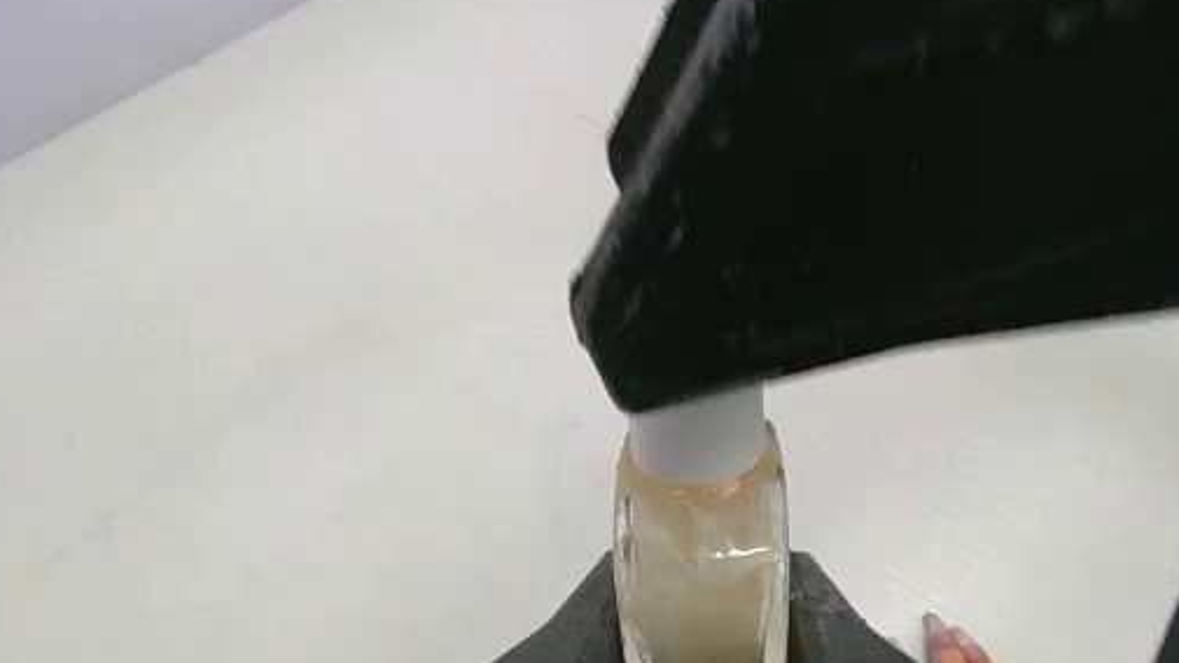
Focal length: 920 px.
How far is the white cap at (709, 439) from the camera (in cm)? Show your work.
Real size: about 1.5 cm
Edge pixels: (635, 457), (765, 426)
Apparent size = sqrt((765 - 635)^2 + (457 - 426)^2) = 134 px
Distance = focal length * real size / apparent size = 920 * 1.5 / 134 = 10.3 cm
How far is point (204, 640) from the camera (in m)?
0.399
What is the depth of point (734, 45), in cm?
6.6
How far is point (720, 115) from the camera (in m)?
0.068
